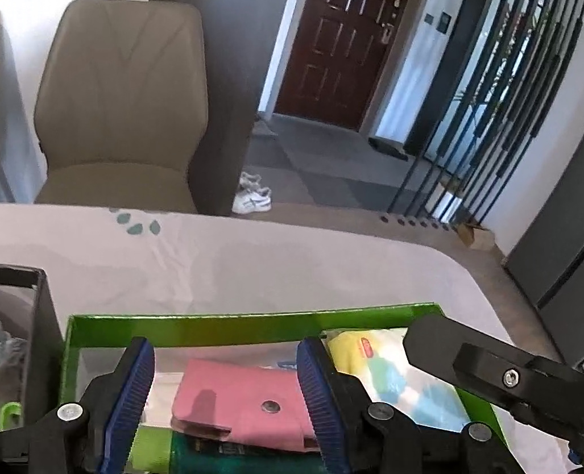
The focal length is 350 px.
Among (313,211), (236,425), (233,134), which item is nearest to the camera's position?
(236,425)

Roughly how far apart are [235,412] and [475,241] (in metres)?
2.39

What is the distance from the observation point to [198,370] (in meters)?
0.18

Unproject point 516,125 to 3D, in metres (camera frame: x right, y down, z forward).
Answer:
(1.464, -0.708, 1.822)

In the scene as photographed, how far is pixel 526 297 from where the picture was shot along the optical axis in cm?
193.5

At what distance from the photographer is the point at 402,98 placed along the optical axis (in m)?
2.67

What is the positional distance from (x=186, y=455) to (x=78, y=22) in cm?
91.5

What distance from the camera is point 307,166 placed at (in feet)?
7.39

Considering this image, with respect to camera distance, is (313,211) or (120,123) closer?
(120,123)

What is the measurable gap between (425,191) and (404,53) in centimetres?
109.0

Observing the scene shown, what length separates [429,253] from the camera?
1.554 ft

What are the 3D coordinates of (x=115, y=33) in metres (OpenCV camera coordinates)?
(-0.404, -0.513, 0.672)

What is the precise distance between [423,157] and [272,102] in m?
1.25

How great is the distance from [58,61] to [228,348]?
816 mm

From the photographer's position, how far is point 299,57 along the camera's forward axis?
226.0 cm

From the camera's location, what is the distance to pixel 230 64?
2.977ft

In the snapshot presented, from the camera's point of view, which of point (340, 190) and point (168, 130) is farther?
point (340, 190)

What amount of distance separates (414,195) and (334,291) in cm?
223.0

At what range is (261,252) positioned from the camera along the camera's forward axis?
0.35 metres

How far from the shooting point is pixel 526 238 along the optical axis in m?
1.94

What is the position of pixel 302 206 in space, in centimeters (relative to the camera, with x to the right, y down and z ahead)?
(6.0, -16.6, 188.7)

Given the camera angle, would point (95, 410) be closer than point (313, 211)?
Yes

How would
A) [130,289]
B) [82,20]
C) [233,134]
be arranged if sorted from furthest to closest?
1. [233,134]
2. [82,20]
3. [130,289]
